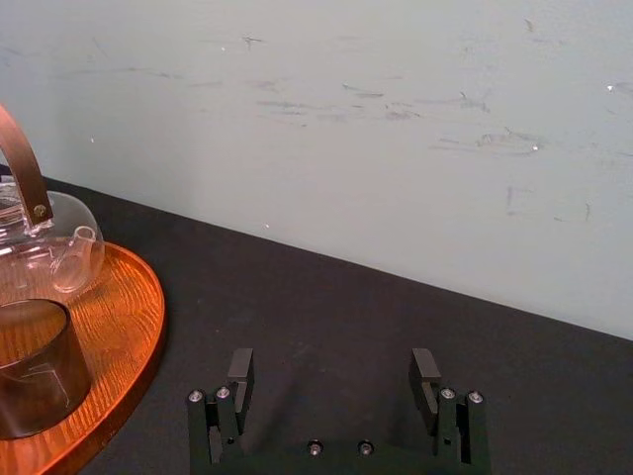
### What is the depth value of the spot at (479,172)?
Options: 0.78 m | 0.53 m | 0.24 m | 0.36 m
0.36 m

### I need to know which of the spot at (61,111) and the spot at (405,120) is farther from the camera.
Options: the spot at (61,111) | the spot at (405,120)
the spot at (61,111)

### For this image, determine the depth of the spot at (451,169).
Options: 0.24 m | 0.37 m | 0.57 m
0.37 m

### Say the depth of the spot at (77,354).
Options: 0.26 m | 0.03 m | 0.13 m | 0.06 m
0.26 m

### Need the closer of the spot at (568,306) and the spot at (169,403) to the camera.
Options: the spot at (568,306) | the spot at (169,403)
the spot at (169,403)

